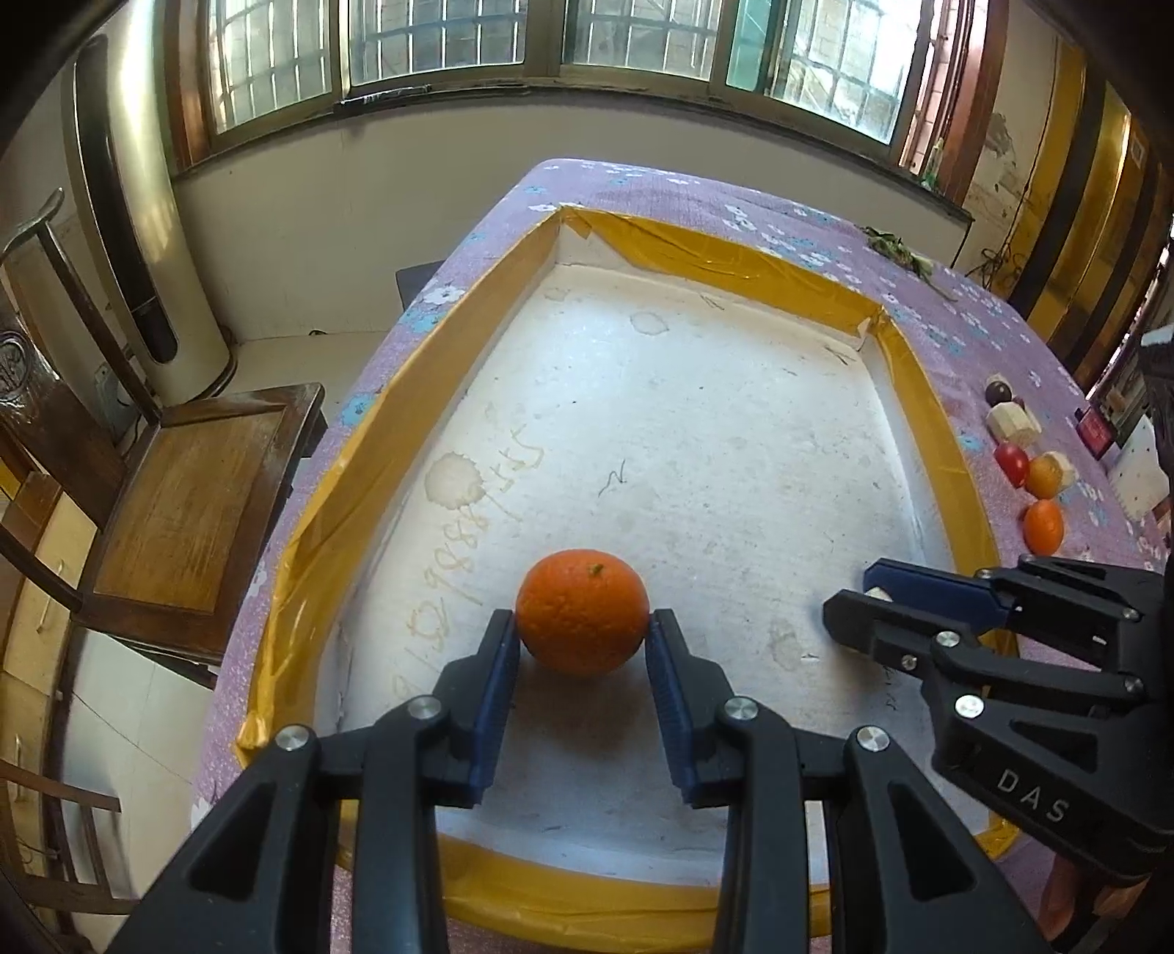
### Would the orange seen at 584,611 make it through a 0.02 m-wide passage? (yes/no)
No

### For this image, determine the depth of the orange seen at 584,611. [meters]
0.104 m

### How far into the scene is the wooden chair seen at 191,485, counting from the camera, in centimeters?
47.3 cm

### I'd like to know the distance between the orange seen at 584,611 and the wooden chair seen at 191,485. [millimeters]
674 mm

